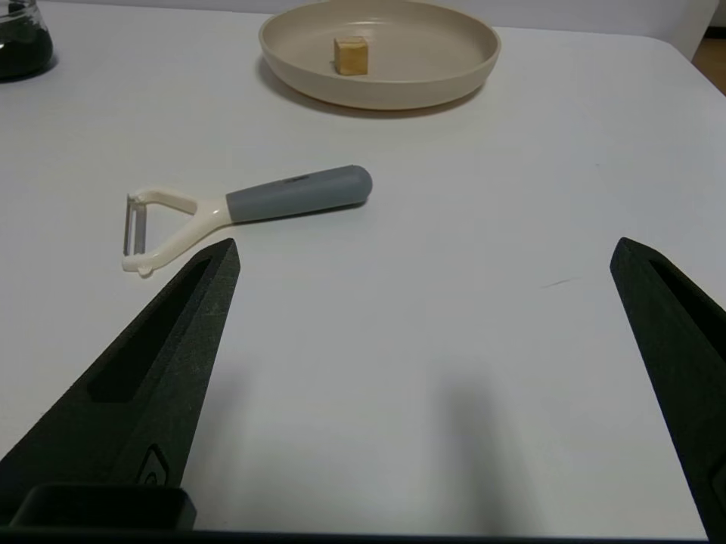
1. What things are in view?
A peeler, a plate, a small cube, part of a jar, and gripper fingers on a white table.
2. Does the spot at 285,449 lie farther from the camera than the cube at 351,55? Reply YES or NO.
NO.
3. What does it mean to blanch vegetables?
Boil them briefly, then cool them in ice water.
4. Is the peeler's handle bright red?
No, it's grey.
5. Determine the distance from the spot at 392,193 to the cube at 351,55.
17.8 cm.
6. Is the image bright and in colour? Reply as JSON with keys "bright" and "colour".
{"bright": true, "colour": true}
